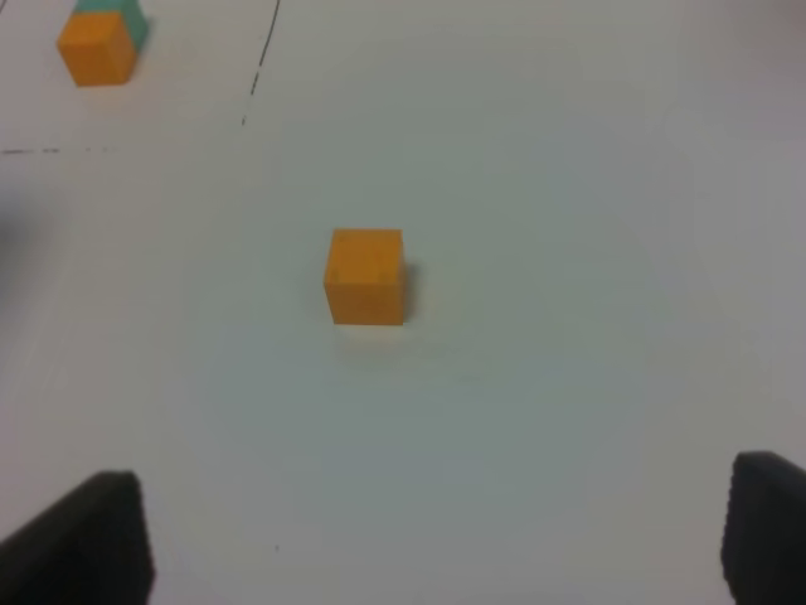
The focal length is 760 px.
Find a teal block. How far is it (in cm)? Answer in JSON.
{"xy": [135, 22], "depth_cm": 61.9}
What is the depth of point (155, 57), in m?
0.63
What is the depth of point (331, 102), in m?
0.57
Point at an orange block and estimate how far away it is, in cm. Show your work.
Position in the image: (365, 274)
Opposite edges: (364, 230), (364, 324)
Apparent span = 324 − 230 = 94 px
Actual span ≈ 5.4 cm
Distance from the camera = focal length × actual span / apparent span = 760 × 5.4 / 94 = 43.7 cm
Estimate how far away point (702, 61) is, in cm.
57.2
